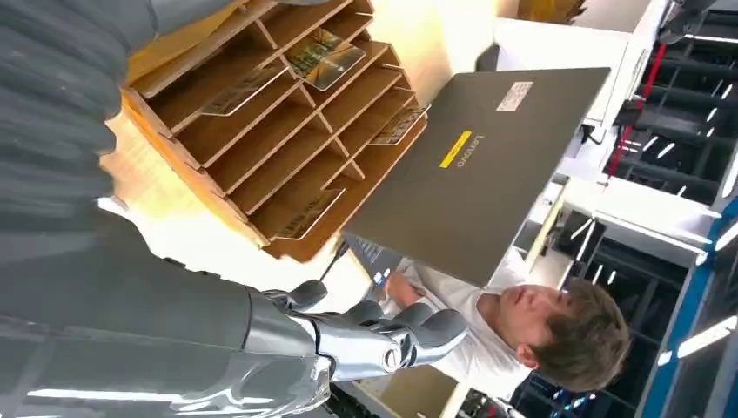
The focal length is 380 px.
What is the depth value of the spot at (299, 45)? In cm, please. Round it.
It's 31 centimeters away.
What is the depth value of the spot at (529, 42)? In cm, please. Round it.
It's 69 centimeters away.
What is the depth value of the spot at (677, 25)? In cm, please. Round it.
It's 74 centimeters away.
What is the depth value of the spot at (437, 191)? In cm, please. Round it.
It's 50 centimeters away.
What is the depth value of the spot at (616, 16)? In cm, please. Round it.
It's 68 centimeters away.
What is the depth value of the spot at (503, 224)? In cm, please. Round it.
It's 42 centimeters away.
